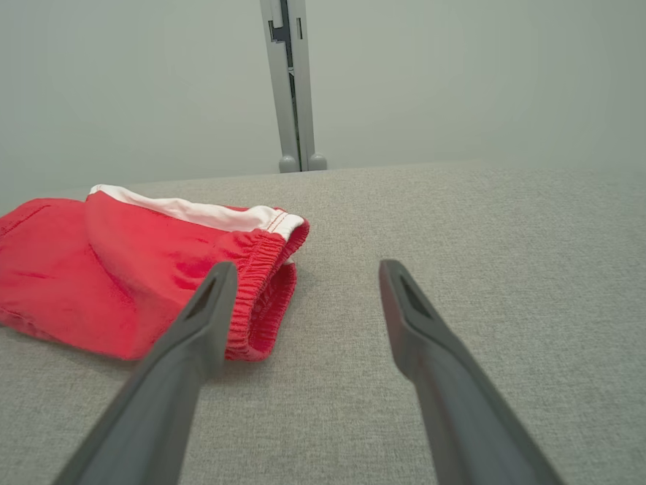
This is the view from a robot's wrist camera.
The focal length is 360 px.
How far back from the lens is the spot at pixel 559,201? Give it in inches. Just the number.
14.2

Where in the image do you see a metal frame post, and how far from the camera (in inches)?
288,77, 28.3 inches

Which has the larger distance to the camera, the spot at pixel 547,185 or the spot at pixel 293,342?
spot at pixel 547,185

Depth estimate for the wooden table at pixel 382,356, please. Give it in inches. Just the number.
not in view

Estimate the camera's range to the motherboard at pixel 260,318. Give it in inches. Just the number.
not in view

